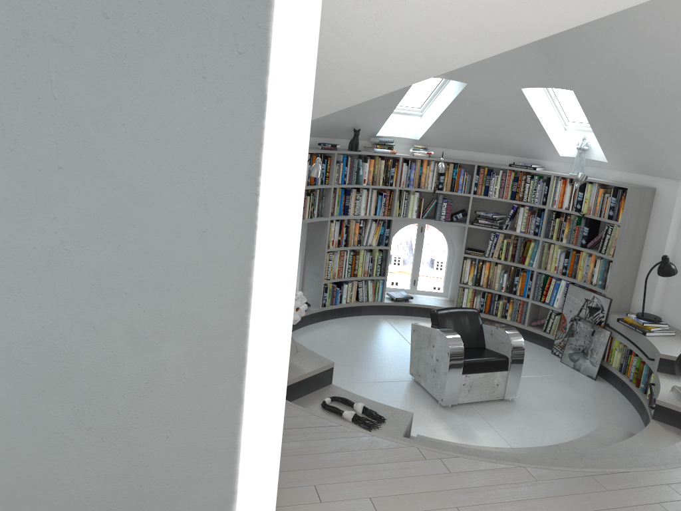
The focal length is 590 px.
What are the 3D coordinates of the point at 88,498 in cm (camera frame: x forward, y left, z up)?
(215, 92, -95)

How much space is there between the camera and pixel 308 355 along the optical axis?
4407 mm

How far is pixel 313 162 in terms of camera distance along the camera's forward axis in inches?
254

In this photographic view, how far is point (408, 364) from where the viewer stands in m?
6.14

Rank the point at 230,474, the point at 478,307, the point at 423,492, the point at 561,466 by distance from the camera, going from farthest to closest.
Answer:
the point at 478,307
the point at 561,466
the point at 423,492
the point at 230,474

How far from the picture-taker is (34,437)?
6.70ft

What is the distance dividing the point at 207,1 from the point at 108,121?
495 millimetres

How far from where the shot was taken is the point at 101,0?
179cm

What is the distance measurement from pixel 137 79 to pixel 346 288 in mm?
5575

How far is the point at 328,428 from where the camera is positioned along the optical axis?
3424 millimetres

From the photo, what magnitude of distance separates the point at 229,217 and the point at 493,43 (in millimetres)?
1866

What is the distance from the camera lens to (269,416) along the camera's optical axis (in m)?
2.28

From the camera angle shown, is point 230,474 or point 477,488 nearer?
point 230,474

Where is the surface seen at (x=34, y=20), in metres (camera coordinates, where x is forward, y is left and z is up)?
(1.76, 0.91, 0.65)

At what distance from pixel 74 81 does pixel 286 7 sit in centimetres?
71

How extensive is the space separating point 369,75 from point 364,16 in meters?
0.63

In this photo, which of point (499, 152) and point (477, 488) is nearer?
point (477, 488)

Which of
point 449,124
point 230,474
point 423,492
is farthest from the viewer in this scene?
point 449,124

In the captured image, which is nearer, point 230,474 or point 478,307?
point 230,474

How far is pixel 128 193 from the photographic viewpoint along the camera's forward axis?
194cm

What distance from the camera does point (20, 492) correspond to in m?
2.07

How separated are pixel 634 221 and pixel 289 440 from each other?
4622mm

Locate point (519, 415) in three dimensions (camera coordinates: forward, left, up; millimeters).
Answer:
(5302, -1606, -1598)
